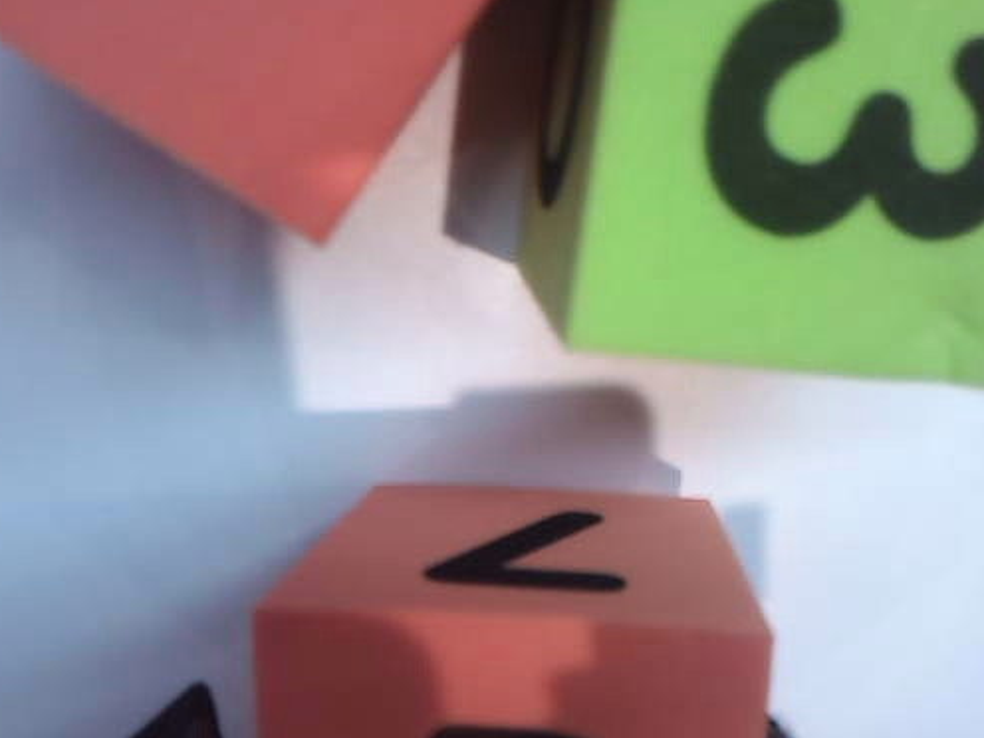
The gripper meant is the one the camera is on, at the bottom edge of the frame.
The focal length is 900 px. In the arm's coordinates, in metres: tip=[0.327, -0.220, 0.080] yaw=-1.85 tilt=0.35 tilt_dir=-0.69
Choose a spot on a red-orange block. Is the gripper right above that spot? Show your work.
Red-orange block: pixel (266, 26)
Spot straight below the gripper: (470, 722)
Gap right in the picture ≈ -0.017 m
Gap up in the picture ≈ 0.067 m
Picture right, in the arm's axes = (cos(yaw), sin(yaw)) = (cos(-1.85), sin(-1.85)) = (-0.276, -0.961)
Picture up, in the arm's axes = (-sin(yaw), cos(yaw)) = (0.961, -0.276)
Move = gap right × picture right + gap up × picture up = -0.017 × (-0.276, -0.961) + 0.067 × (0.961, -0.276) = (0.069, -0.002) m
Goal = tip + move = (0.327, -0.220) + (0.069, -0.002) = (0.396, -0.222) m
Length of the move = √(0.069² + (-0.002)²) = 0.069 m
Lined up (within 0.02 m)? 0.069 ≥ 0.02, so no
